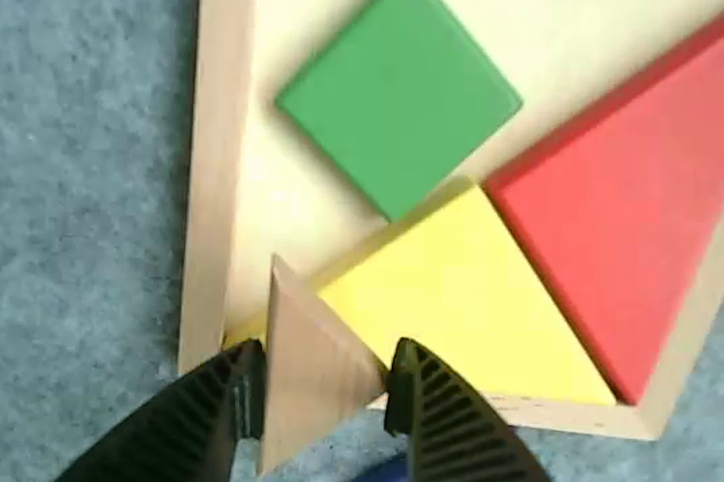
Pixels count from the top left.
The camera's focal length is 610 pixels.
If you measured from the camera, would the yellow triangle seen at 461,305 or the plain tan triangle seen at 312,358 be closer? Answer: The plain tan triangle
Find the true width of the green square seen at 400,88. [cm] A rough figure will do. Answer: 3 cm
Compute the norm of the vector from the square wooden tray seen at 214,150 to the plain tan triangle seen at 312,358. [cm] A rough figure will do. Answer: 5 cm
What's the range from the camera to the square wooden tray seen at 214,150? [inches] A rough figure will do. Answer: 5 in
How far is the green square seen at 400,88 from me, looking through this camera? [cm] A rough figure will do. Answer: 12 cm
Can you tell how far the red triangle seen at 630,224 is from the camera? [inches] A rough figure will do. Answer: 5 in
